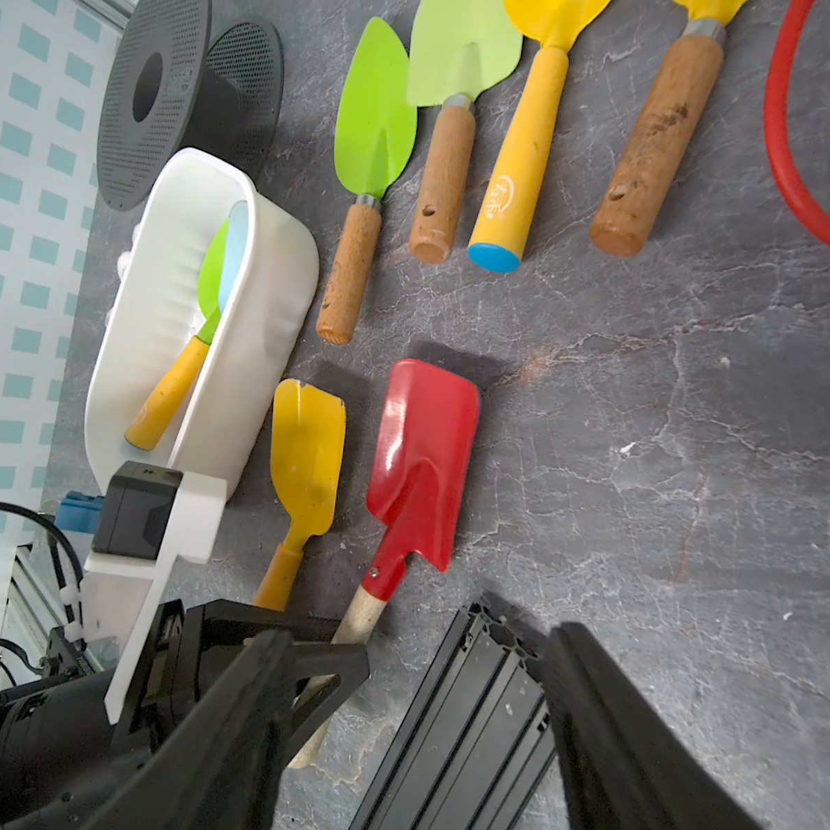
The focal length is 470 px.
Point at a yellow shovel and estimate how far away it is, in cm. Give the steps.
Location: (306, 454)
Edges: (291, 591), (312, 386)
Span in pixels = sqrt((312 - 291)**2 + (591 - 386)**2) = 206 px
Actual span ~ 12.7 cm
Depth = focal length * actual span / span in pixels = 470 * 12.7 / 206 = 29.0 cm
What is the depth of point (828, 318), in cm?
16.4
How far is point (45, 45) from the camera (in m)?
0.622
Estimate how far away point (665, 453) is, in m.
0.190
